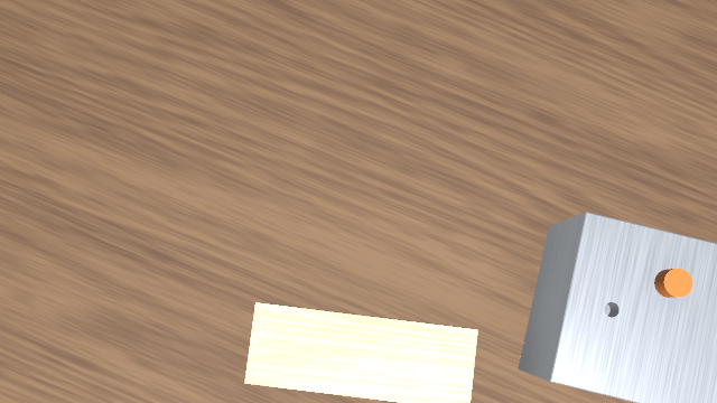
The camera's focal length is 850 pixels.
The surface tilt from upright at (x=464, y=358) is 90 deg.
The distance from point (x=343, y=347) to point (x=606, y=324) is 12.7 centimetres.
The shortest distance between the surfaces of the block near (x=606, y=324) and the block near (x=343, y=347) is 3.2 centimetres.
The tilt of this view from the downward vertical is 7 deg.
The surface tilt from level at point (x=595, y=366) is 0 deg.
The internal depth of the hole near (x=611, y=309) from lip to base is 1.4 centimetres.
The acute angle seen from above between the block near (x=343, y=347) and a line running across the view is 7 deg.
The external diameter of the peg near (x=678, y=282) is 1.3 centimetres.
